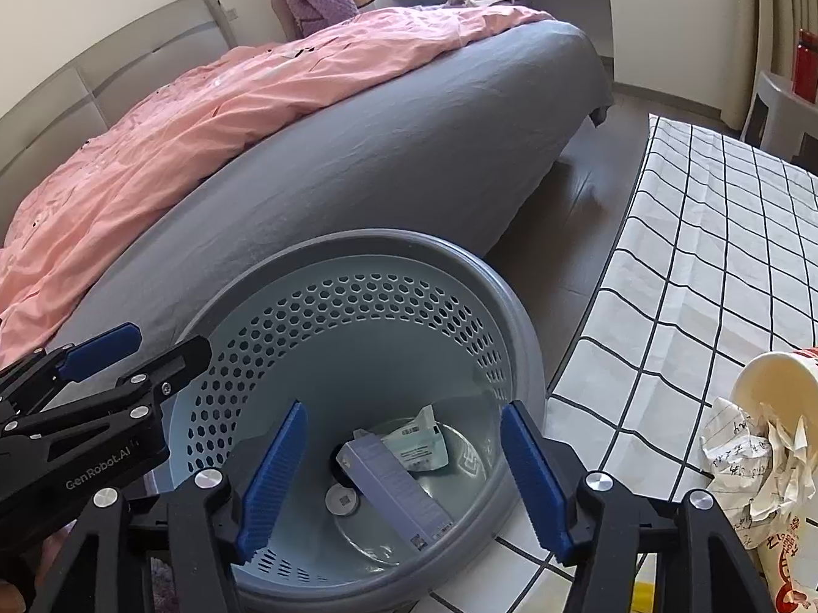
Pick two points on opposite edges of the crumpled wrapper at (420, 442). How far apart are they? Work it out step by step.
Actual span ≈ 6.3 cm
Endpoints: (406, 423), (439, 469)
Apparent span = √((439 − 406)² + (469 − 423)²) = 57 px
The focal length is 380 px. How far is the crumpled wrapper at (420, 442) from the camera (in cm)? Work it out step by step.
Distance from the camera = focal length × actual span / apparent span = 380 × 6.3 / 57 = 42.0 cm
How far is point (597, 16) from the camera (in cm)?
139.5
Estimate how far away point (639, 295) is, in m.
0.207
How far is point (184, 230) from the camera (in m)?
0.342
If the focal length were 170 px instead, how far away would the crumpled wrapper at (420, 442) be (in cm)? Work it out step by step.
Distance from the camera = focal length × actual span / apparent span = 170 × 6.3 / 57 = 18.8 cm
